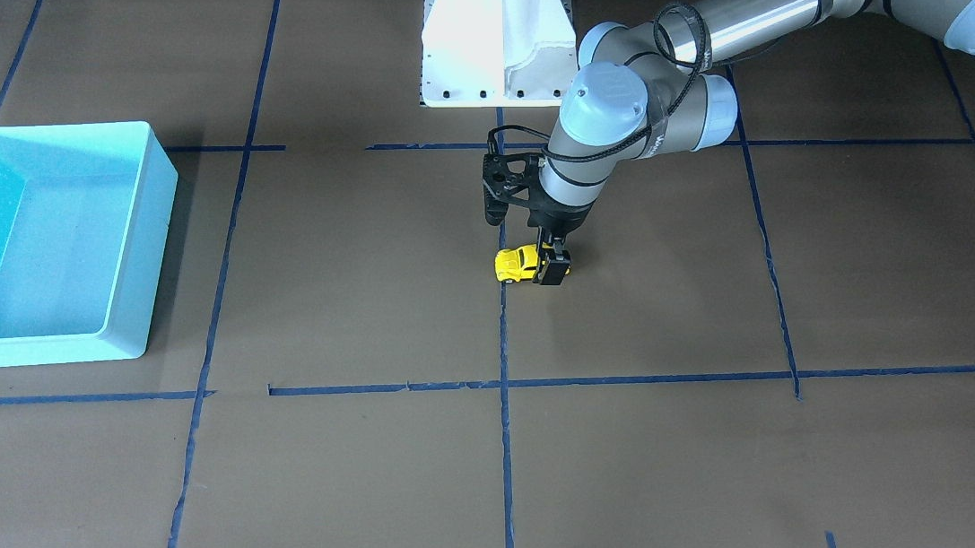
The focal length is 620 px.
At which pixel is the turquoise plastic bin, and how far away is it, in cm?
(72, 225), 89.6 cm
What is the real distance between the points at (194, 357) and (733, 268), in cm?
76.7
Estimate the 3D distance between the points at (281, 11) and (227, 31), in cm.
9.8
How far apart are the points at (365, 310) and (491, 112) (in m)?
0.393
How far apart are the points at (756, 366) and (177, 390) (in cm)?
77.7
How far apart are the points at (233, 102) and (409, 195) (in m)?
0.340
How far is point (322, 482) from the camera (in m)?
0.775
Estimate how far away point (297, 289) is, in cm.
87.7
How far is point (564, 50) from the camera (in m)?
1.065
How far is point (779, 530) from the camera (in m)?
0.771
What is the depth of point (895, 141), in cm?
103.3
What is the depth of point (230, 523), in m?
0.751
